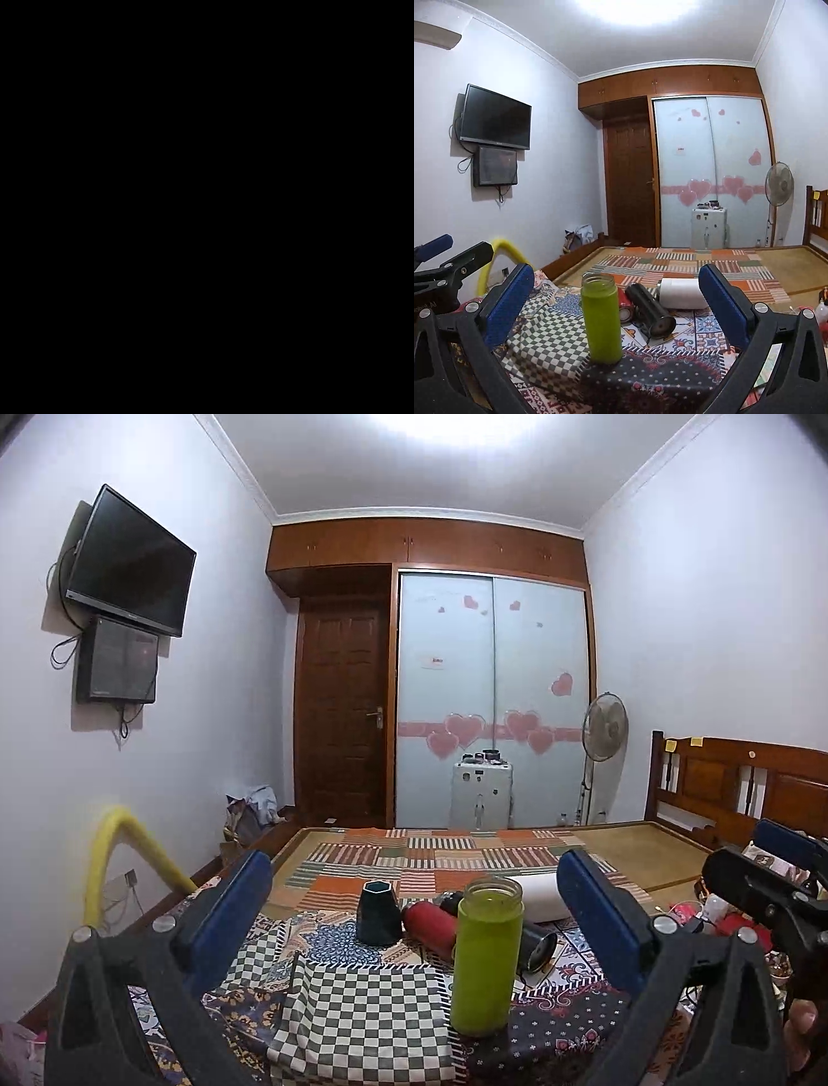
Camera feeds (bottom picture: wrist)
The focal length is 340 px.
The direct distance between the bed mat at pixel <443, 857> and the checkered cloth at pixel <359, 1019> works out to 0.99 meters.
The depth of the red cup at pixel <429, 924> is 0.43 meters.
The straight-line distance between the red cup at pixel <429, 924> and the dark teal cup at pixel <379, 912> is 0.08 meters.
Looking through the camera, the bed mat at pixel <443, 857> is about 1.26 meters away.
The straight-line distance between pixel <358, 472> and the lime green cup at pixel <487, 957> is 2.47 meters.
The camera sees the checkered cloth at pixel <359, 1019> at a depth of 0.29 meters.
